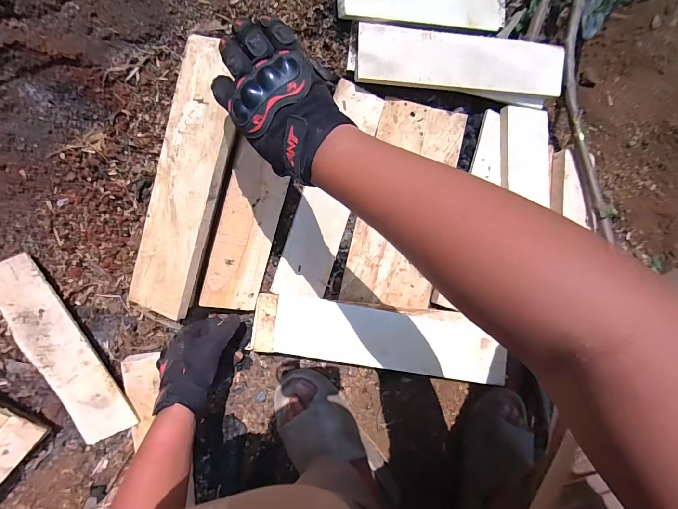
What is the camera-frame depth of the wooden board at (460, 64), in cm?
61.0
